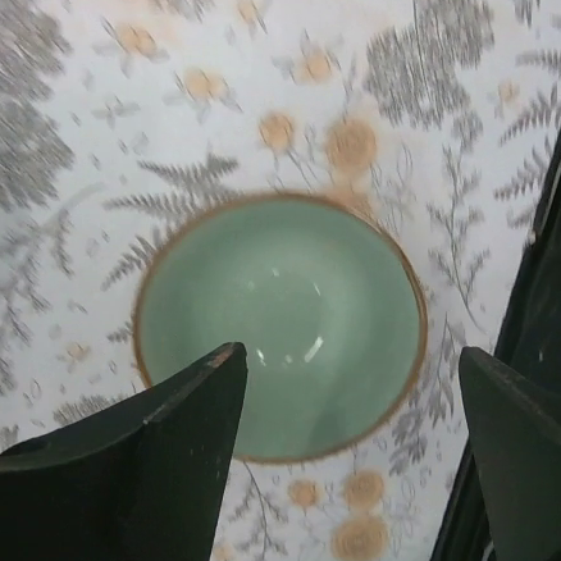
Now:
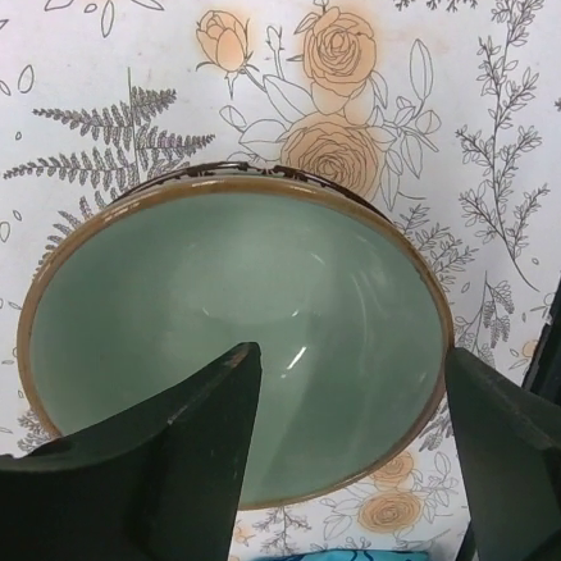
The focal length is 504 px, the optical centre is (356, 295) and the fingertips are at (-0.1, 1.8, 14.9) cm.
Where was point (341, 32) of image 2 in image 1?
[354, 136]
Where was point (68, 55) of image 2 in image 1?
[172, 131]
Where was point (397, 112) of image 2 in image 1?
[387, 189]
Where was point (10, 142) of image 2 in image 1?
[117, 185]
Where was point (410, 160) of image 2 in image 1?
[394, 223]
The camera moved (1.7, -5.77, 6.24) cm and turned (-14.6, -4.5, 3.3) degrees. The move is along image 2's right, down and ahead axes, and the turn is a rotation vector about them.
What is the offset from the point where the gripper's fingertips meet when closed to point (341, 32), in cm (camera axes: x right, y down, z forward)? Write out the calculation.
In image 1: (354, 136)
Lens distortion: small
Corrected for the turn = (354, 136) rotated by (14.6, 4.5, -3.3) degrees = (382, -23)
Shift in y = -23 - 32 = -55 px
Pixels from centre = -23 - 295 = -318 px
Depth = (focal length × move down - pixels from centre × move ahead) / shift = (504 × (-5.77) - (-318) × 6.24) / (-55) = (-2908.08 - (-1984.32)) / (-55) = -923.76 / (-55) = 16.8 cm
Right of the camera = (x - centre x) × depth / focal length = (341 - 356) × 16.8 / 504 = -0.5 cm
Down from the camera = (y - centre y) × depth / focal length = (32 - 295) × 16.8 / 504 = -8.8 cm
From the fingertips = (right, down, depth) - fingertips = (-0.5, -8.8, 16.8) - (-0.1, 1.8, 14.9) = (-0.4, -10.6, 1.9) cm
Between the fingers? no
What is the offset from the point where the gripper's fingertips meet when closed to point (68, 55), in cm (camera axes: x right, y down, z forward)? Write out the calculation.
In image 1: (172, 131)
Lens distortion: small
Corrected for the turn = (172, 131) rotated by (14.6, 4.5, -3.3) degrees = (182, -9)
Shift in x = 182 - 68 = 114 px
Pixels from centre = 182 - 356 = -174 px
Depth = (focal length × move right - pixels from centre × move ahead) / shift = (504 × 1.7 - (-174) × 6.24) / 114 = (856.8 - (-1085.76)) / 114 = 1942.56 / 114 = 17.0 cm
Right of the camera ≈ -9.8 cm
Down from the camera ≈ -8.3 cm
From the fingertips = (right, down, depth) - fingertips = (-9.8, -8.3, 17.0) - (-0.1, 1.8, 14.9) = (-9.7, -10.1, 2.1) cm
Between the fingers? no
